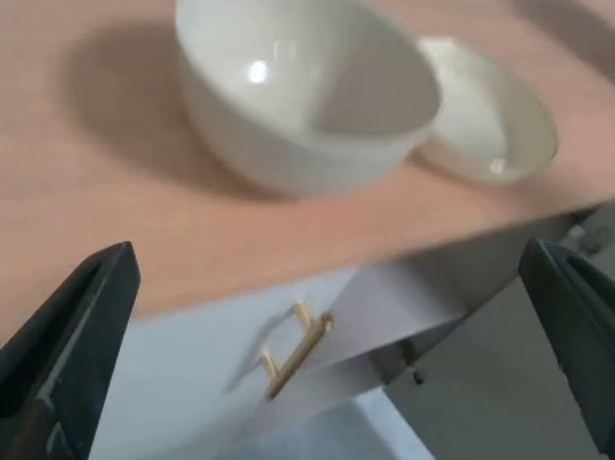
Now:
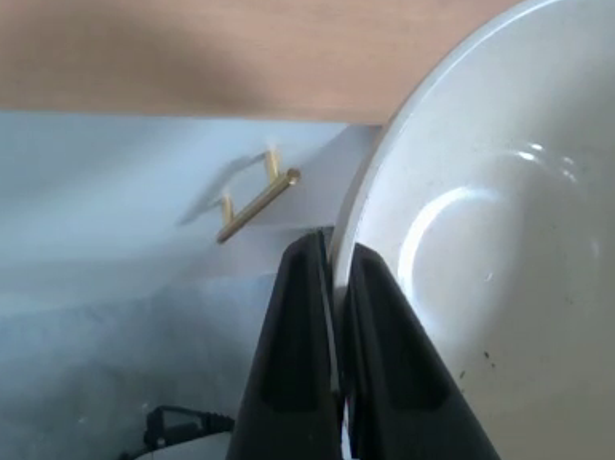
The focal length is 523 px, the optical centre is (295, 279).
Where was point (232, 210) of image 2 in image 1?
[275, 365]
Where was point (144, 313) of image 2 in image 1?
out of view
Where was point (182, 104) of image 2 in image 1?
[217, 291]
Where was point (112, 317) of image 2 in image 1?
out of view
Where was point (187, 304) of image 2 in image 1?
out of view
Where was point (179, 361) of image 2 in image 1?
out of view
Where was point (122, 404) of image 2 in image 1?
out of view
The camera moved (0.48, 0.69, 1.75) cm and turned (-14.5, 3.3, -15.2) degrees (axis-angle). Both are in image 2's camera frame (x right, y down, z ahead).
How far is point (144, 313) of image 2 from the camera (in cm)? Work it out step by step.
Same point in image 1: out of view, so can't triangulate
Estimated depth ≈ 94.9 cm
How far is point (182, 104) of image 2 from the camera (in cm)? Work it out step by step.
Same point in image 1: (217, 291)
Lens distortion: small
With the camera's turn undone = (217, 291) rotated by (14.5, -3.3, 15.2) degrees = (201, 131)
Disparity in y = 131 - 104 = 27 px
Pixels from centre = 131 - 279 = -148 px
Depth = (focal length · move down - pixels from centre · move ahead) / disparity = (523 · 0.69 - (-148) · 1.75) / 27 = (360.87 - (-259)) / 27 = 619.87 / 27 = 23.0 cm
